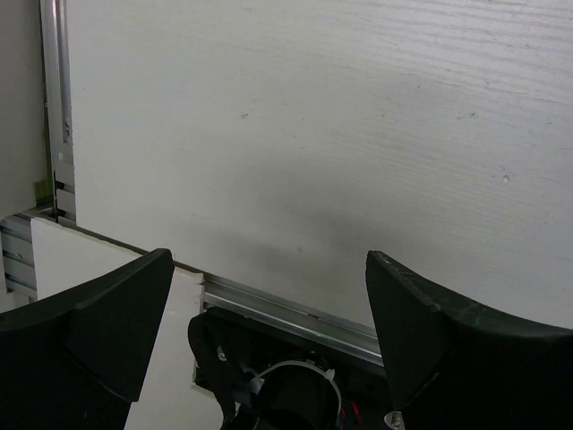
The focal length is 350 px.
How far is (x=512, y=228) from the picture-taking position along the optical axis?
0.215 metres

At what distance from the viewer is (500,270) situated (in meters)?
0.225

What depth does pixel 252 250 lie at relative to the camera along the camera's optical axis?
11.00 inches

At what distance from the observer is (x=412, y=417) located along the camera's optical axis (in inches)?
3.84

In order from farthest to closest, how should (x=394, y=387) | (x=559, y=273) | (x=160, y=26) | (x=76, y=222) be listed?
(x=76, y=222) > (x=160, y=26) > (x=559, y=273) > (x=394, y=387)

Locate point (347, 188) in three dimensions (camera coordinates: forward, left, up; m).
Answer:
(0.239, -0.046, 0.020)

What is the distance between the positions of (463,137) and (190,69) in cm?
18.6

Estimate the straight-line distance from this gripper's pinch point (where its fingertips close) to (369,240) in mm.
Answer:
119

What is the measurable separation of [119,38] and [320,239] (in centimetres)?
20.9

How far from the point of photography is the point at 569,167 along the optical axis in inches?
7.70

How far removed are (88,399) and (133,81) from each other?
241 millimetres

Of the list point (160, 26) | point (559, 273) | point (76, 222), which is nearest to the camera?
point (559, 273)

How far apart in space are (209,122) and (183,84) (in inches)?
1.29

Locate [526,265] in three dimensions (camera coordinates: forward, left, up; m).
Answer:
(0.219, -0.156, -0.030)

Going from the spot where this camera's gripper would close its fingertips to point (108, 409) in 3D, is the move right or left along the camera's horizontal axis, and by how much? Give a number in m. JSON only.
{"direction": "left", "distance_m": 0.041}

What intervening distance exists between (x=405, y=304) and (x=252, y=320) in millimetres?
218

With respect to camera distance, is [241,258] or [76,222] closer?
[241,258]

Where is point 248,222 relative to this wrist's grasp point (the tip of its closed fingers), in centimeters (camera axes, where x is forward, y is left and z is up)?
(12.3, 1.9, 1.4)

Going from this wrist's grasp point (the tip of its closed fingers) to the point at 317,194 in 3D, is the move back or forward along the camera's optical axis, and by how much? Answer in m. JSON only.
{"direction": "forward", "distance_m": 0.098}

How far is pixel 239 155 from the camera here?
0.841 feet

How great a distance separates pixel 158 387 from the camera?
364 mm

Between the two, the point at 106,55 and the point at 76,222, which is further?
the point at 76,222

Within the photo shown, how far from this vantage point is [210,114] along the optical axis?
25.3cm

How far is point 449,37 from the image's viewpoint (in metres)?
0.194

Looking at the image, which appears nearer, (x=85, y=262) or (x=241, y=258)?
(x=241, y=258)

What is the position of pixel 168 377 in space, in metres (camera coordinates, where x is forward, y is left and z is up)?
(0.354, 0.112, -0.161)

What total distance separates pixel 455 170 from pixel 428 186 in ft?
0.059
